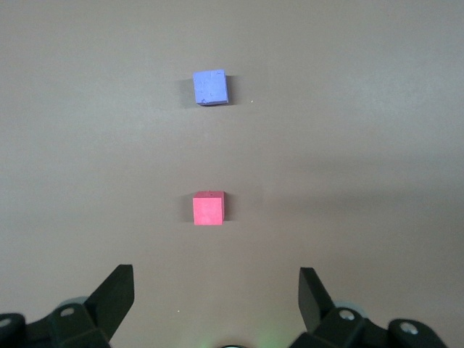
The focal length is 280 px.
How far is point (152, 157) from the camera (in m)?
0.625
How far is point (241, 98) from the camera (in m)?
0.598
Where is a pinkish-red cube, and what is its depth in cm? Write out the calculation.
Pixel: (209, 207)
Endpoints: (193, 208), (224, 208)
Size in the image = 224 - 193 = 31 px
Real size ≈ 6.5 cm
Depth = focal length · real size / size in the image = 280 · 6.5 / 31 = 58.7 cm
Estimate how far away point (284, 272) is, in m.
0.660
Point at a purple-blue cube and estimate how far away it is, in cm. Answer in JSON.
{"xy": [210, 88], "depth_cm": 53.9}
